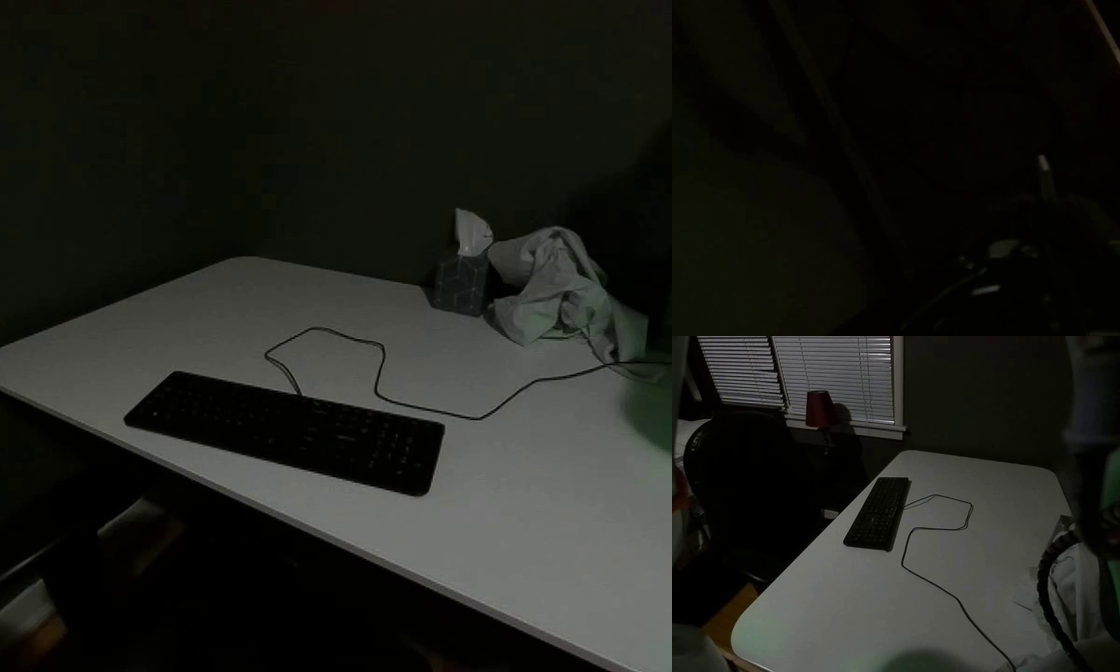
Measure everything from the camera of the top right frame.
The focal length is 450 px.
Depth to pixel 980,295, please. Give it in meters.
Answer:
0.114
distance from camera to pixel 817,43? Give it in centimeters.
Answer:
102.1
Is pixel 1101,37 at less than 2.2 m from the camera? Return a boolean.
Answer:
true
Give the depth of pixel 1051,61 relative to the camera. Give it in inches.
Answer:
36.9
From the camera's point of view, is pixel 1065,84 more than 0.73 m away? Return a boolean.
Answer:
true
